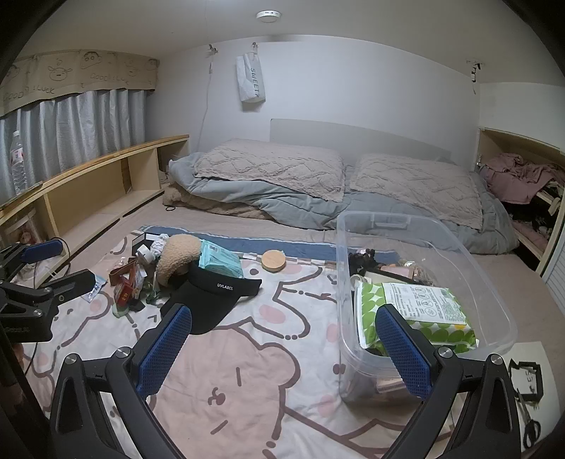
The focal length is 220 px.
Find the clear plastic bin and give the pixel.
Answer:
(494, 300)

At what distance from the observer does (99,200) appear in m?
0.835

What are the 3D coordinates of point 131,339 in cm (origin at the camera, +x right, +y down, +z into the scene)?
(-32.9, 20.8, 35.0)

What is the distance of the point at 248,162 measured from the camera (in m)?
0.912

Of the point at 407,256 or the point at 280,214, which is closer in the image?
the point at 407,256

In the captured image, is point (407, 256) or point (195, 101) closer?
point (407, 256)

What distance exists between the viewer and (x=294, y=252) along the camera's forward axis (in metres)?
0.662

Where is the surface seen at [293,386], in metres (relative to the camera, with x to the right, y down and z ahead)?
(0.016, 0.243, 0.312)

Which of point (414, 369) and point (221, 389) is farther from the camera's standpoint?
point (221, 389)

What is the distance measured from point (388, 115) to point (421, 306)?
1.203 metres

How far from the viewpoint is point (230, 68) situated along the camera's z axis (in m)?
0.974

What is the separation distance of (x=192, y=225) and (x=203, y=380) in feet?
2.105

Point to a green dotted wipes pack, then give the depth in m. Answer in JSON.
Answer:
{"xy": [417, 311], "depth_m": 0.228}

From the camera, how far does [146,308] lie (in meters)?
0.443

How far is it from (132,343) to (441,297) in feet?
1.891

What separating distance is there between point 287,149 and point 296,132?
253 millimetres

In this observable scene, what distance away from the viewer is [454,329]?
0.193 meters

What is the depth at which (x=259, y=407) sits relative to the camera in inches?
10.78

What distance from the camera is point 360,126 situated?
107.0 centimetres
